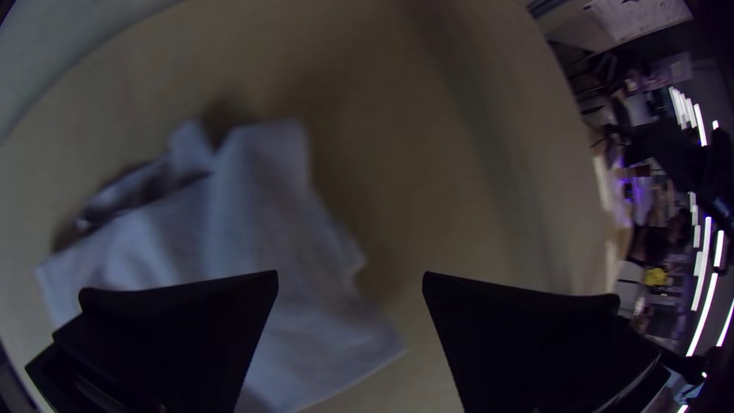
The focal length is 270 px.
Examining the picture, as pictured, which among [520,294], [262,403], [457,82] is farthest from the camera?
[457,82]

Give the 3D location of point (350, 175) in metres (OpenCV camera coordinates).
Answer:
(0.000, -0.032, 0.245)

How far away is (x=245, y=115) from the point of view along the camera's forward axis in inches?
8.74

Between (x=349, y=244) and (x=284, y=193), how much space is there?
73 millimetres

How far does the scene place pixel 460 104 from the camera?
29.3 centimetres

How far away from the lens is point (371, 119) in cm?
25.6

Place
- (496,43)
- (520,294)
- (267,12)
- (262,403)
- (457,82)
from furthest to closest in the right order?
(496,43), (457,82), (267,12), (262,403), (520,294)

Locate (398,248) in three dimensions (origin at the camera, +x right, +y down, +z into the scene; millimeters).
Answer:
(47, 38, 253)

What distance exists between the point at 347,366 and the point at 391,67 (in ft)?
1.045

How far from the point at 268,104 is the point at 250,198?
0.098 m

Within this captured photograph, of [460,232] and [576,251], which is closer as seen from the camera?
[460,232]

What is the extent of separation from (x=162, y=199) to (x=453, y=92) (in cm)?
33.7

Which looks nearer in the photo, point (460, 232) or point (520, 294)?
point (520, 294)

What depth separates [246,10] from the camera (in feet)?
0.742

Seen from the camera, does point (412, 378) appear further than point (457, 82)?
No

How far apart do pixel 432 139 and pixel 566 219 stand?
1.045ft

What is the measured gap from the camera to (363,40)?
10.32 inches

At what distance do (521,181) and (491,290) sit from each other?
1.066 feet

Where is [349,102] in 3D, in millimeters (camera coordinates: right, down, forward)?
(-1, -107, 251)

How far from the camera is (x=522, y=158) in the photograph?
1.054 feet

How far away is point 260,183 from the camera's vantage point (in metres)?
0.194

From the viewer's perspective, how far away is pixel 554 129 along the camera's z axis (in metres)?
0.361

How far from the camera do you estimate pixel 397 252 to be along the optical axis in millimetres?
252
